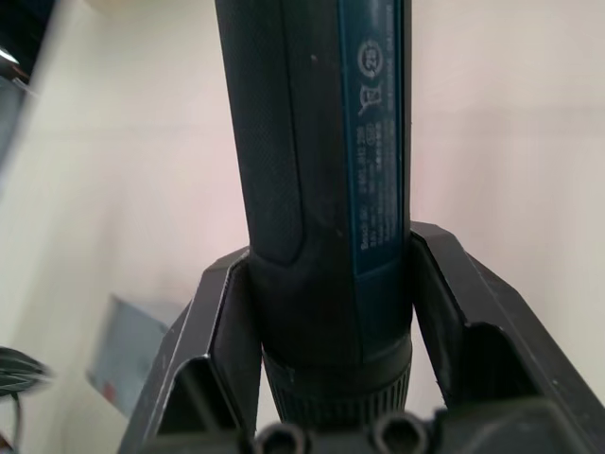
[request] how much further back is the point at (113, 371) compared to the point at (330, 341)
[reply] approx. 18.2 cm
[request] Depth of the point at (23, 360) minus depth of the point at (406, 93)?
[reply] approx. 16.0 cm
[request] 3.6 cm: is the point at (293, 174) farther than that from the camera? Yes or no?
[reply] yes
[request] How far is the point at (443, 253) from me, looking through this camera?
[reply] approx. 7.0 cm
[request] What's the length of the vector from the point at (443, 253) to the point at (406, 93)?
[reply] approx. 3.0 cm
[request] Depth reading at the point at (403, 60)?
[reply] approx. 6.3 cm
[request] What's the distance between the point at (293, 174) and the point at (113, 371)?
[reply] approx. 25.9 cm
